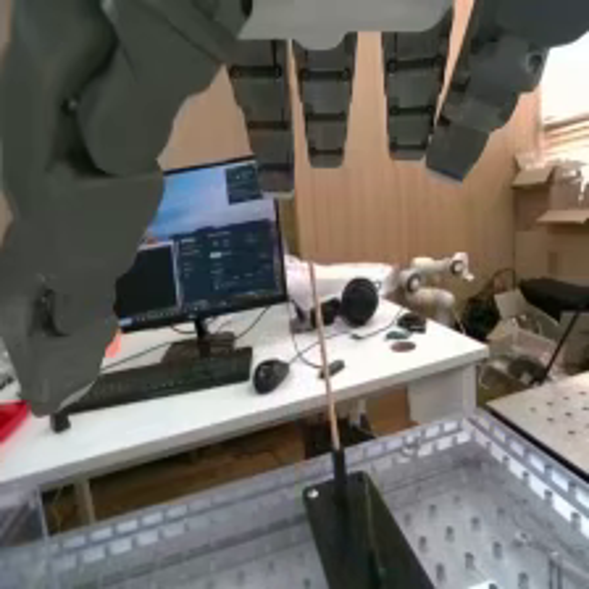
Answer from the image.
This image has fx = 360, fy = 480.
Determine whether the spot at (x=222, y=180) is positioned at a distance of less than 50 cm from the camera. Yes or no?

No

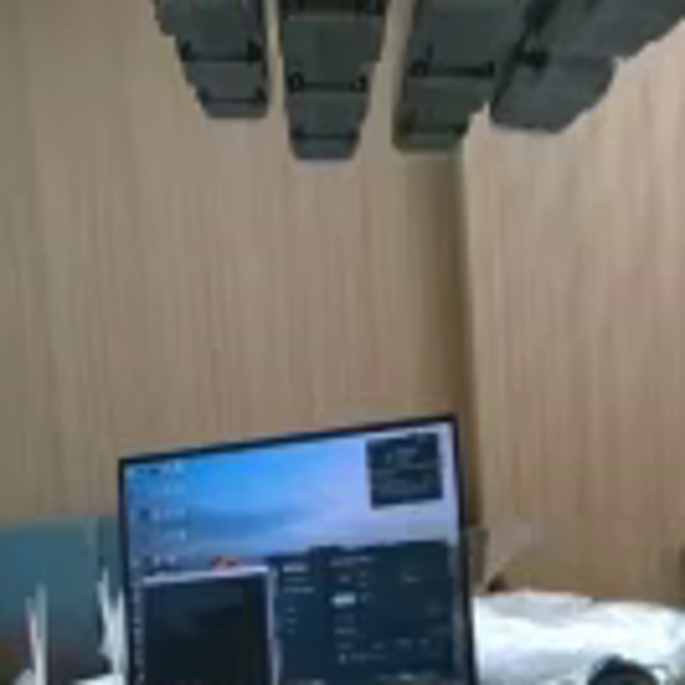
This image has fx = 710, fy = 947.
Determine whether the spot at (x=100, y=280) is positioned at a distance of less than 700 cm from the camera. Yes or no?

Yes

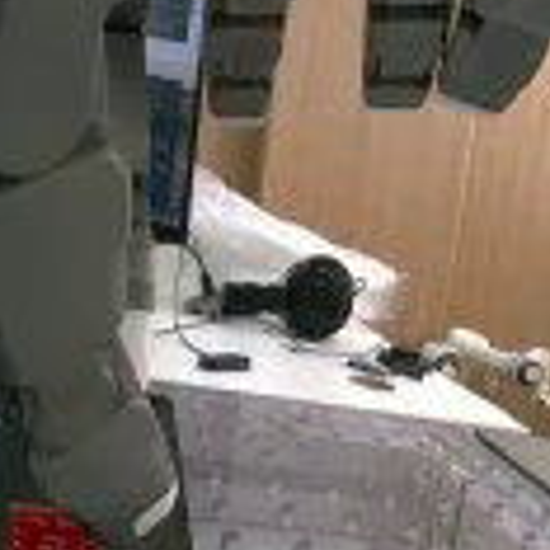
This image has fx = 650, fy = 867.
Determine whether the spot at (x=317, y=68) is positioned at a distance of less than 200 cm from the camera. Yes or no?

No

